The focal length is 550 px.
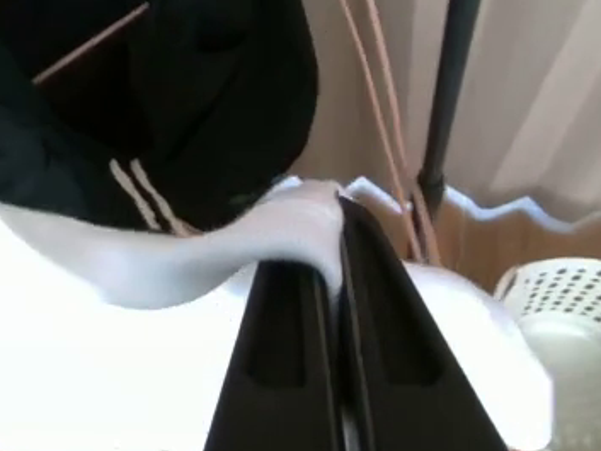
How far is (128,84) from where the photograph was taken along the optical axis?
1.673 ft

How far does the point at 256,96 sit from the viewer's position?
1.934 feet

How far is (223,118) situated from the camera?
1.910ft

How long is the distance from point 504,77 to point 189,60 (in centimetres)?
69.2

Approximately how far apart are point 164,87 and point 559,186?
108.0 centimetres

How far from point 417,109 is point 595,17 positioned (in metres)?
0.343

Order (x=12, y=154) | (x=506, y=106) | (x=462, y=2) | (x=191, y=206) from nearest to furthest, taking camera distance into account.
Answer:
(x=462, y=2)
(x=12, y=154)
(x=191, y=206)
(x=506, y=106)

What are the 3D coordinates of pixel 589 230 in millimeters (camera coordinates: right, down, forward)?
(735, 14, 1417)

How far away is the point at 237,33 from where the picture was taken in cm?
54.0

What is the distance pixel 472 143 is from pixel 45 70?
0.958 metres

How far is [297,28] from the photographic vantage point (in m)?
0.587

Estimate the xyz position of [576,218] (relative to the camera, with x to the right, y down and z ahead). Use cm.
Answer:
(70.3, -1.7, 142.3)

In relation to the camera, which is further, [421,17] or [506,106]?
[506,106]

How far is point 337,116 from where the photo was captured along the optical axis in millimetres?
1187

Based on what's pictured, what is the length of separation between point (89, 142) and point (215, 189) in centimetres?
17.9

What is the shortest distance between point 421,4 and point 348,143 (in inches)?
16.90

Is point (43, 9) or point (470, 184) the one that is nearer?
point (43, 9)

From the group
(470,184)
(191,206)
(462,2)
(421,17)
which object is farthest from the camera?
(470,184)

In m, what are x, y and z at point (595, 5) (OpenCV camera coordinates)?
(0.442, -0.329, 0.843)

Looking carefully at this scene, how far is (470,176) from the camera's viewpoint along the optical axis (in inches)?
52.35

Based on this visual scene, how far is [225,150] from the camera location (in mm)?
611

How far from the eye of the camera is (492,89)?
105.7cm

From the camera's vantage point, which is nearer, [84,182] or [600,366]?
[84,182]
